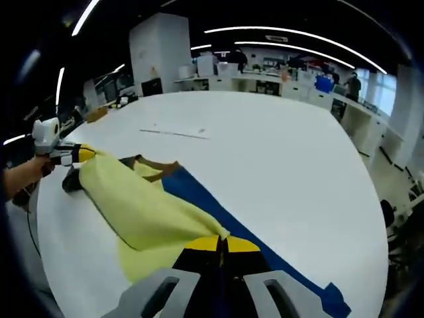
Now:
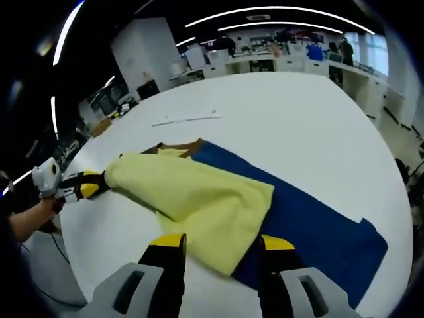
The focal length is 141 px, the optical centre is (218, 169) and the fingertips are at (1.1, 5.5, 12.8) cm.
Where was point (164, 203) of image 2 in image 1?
[122, 227]
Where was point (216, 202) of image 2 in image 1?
[169, 241]
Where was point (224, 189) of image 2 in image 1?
[180, 229]
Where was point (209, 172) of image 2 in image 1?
[172, 205]
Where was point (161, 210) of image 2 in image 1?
[119, 234]
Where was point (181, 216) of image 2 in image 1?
[137, 248]
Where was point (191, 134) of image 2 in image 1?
[171, 151]
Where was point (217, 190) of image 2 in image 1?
[174, 228]
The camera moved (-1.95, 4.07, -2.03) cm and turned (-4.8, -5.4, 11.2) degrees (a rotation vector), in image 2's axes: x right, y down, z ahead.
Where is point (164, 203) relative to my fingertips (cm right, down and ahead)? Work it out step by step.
Match in image 1: (122, 227)
Lens distortion: too large to triangulate
Depth ≈ 18.2 cm
Right of the camera ≈ -7.6 cm
Down from the camera ≈ 4.7 cm
Offset = (right, down, depth) − fingertips = (-7.6, 4.7, 18.2) − (1.1, 5.5, 12.8) = (-8.7, -0.8, 5.4) cm
Is that point where the fingertips would close? no
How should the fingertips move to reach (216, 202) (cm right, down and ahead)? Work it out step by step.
Match in image 1: (169, 241)
Lens distortion: too large to triangulate
Depth ≈ 16.8 cm
Right of the camera = (x − centre x) × depth / focal length = (216 − 218) × 16.8 / 141 = -0.2 cm
Down from the camera = (y − centre y) × depth / focal length = (202 − 169) × 16.8 / 141 = 3.9 cm
Offset = (right, down, depth) − fingertips = (-0.2, 3.9, 16.8) − (1.1, 5.5, 12.8) = (-1.3, -1.6, 4.0) cm
Is that point where the fingertips would close? no
